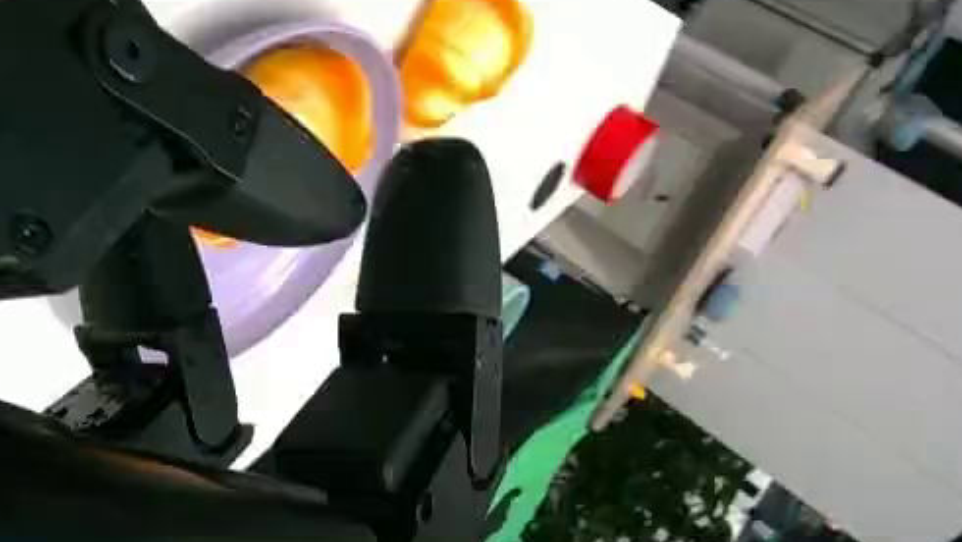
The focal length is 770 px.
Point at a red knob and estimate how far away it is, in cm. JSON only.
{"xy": [613, 152], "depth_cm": 76.8}
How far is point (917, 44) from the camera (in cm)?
199.5
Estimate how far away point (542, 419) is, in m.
1.062
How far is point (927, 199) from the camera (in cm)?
178.9
